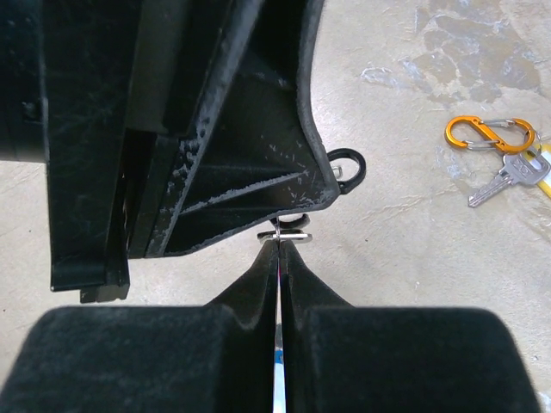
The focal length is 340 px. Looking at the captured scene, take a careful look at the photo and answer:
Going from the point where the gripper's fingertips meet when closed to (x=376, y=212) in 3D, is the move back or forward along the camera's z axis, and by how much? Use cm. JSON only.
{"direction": "forward", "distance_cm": 6.9}

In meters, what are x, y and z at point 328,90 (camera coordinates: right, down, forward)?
(0.034, -0.086, 0.240)

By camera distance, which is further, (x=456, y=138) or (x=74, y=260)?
(x=456, y=138)

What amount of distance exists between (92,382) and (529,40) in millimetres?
301

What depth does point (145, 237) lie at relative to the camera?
0.086 metres

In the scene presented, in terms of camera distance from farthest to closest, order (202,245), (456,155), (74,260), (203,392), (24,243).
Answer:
(24,243) > (456,155) > (202,245) > (74,260) > (203,392)

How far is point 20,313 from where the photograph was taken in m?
0.239

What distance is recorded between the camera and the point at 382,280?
210 mm

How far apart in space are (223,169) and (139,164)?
0.092 ft

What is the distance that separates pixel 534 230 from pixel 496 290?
1.74 inches

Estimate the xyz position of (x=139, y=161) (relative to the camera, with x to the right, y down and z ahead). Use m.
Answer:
(-0.030, -0.011, 0.071)

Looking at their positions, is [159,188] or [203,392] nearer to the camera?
[203,392]

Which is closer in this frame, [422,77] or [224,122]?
[224,122]

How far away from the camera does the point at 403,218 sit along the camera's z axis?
216 mm

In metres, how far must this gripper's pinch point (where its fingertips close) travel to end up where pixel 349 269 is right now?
0.081

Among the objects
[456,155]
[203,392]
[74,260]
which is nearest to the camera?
[203,392]

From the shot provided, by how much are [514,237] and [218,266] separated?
0.614ft

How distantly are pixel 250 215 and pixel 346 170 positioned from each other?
0.400ft

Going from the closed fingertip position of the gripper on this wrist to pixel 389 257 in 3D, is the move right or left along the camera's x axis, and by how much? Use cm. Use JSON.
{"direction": "right", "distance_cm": 6.9}

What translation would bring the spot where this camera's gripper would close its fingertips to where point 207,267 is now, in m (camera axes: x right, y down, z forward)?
(-0.049, 0.022, 0.077)

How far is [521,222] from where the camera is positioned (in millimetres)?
205

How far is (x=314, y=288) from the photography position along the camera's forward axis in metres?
0.090

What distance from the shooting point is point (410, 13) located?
9.58 inches

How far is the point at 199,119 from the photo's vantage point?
6.1cm

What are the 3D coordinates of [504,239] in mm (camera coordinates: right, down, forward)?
(137, 18, 205)

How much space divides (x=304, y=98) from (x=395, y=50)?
7.83 inches

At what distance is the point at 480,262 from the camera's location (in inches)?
8.04
